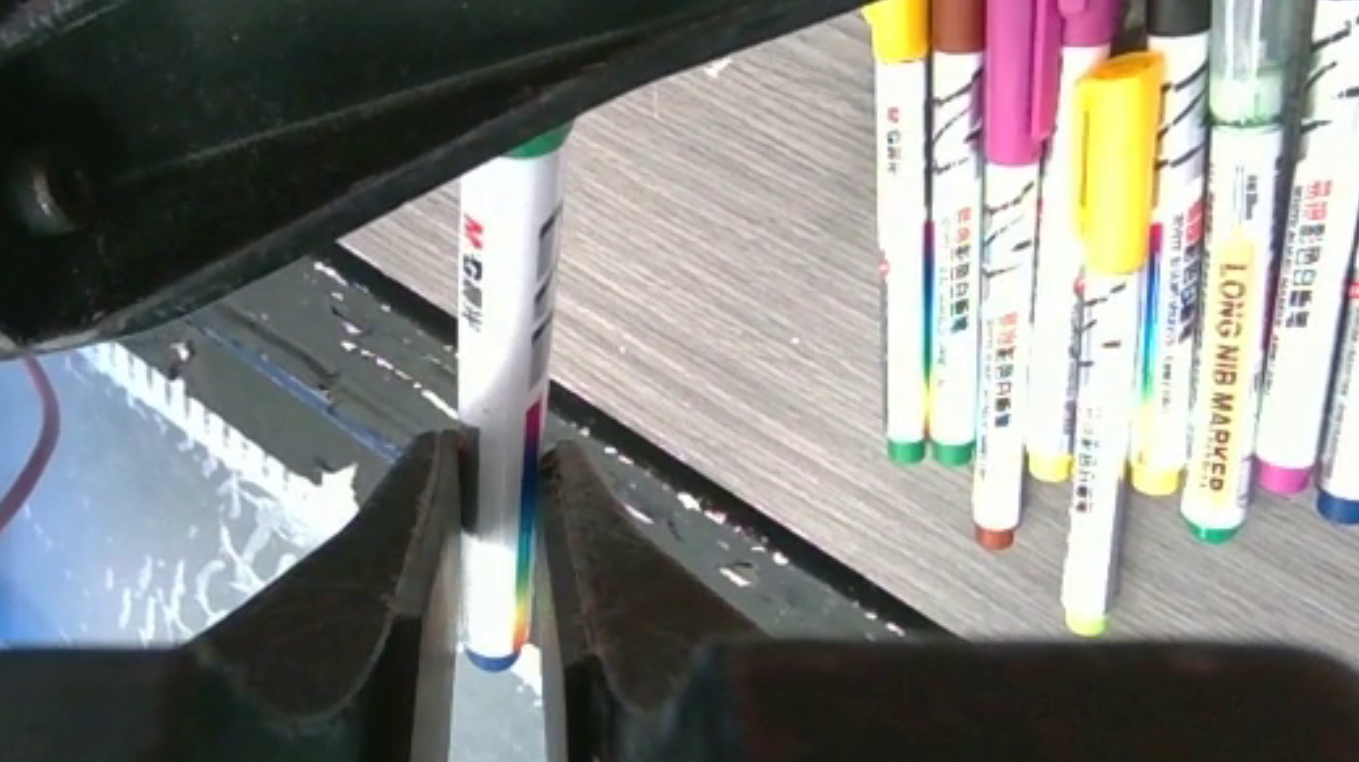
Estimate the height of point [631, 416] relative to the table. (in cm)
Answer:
0.0 cm
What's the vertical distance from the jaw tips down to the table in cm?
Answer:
14.1 cm
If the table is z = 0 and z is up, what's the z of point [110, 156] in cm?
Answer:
18.6 cm
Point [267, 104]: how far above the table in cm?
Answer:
17.9 cm
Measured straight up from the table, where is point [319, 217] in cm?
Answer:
18.2 cm
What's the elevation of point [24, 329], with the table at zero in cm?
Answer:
19.8 cm
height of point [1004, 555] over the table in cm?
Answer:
0.0 cm
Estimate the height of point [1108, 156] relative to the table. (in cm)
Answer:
1.7 cm
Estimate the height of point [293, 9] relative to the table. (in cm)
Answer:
17.9 cm
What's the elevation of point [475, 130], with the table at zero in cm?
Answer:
17.4 cm
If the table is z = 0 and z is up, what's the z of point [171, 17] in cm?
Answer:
18.4 cm
